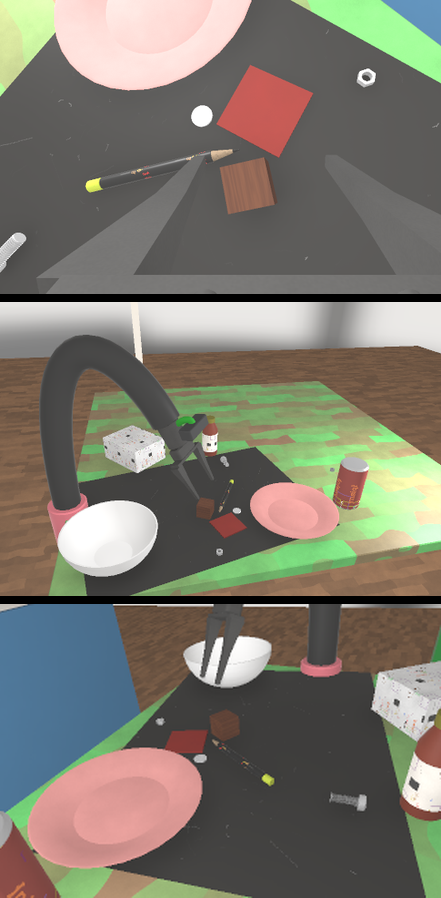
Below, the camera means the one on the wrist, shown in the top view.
The forward offset of the coin @ (x=201, y=116) from the gripper's fingertips along the gripper's pointing direction is one hundred thirteen millimetres.
Relative to where the jaws point in the wrist view, the block @ (x=247, y=186) is thirty-seven millimetres down.
The left/right gap between the gripper fingers and the bolt @ (x=4, y=253) measures two hundred twenty-seven millimetres to the left.
Right now, the plate @ (x=152, y=6) is two hundred thirty-two millimetres from the gripper tips.
